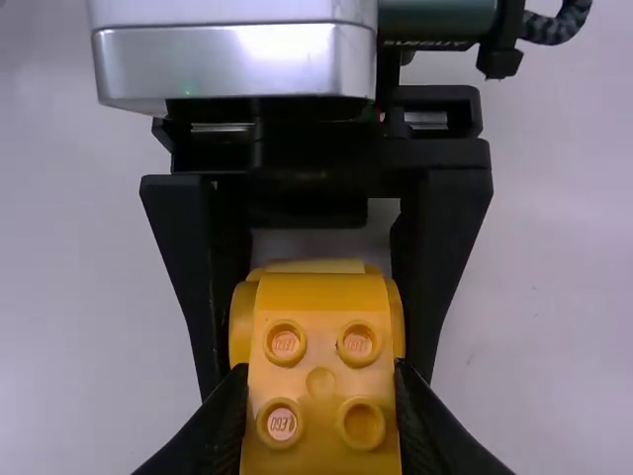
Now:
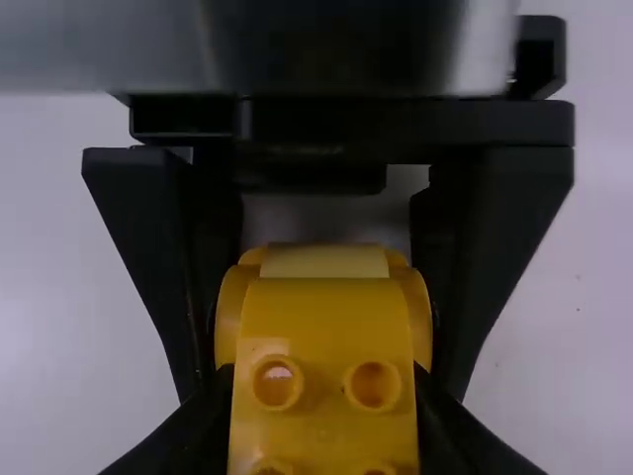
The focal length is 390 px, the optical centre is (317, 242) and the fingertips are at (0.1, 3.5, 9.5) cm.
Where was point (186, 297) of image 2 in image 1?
[209, 286]
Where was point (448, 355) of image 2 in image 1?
[415, 337]
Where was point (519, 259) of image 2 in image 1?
[459, 256]
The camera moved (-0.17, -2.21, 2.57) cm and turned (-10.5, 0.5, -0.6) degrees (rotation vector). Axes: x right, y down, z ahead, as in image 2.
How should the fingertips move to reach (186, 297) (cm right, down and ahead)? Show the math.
Same point in image 1: (209, 286)
Lens distortion: small
Without the rotation = (209, 286) rotated by (10.5, -0.5, 0.6) degrees = (206, 213)
Shift in y = 213 - 297 = -84 px
Pixels from centre = 213 - 242 = -29 px
Depth = (focal length × move down - pixels from centre × move ahead) / shift = (390 × (-2.21) - (-29) × 2.57) / (-84) = (-861.9 - (-74.53)) / (-84) = -787.37 / (-84) = 9.4 cm
Right of the camera = (x - centre x) × depth / focal length = (186 - 317) × 9.4 / 390 = -3.2 cm
Down from the camera = (y - centre y) × depth / focal length = (297 - 242) × 9.4 / 390 = 1.3 cm
Offset = (right, down, depth) - fingertips = (-3.2, 1.3, 9.4) - (0.1, 3.5, 9.5) = (-3.3, -2.2, -0.1) cm
Between the fingers? no
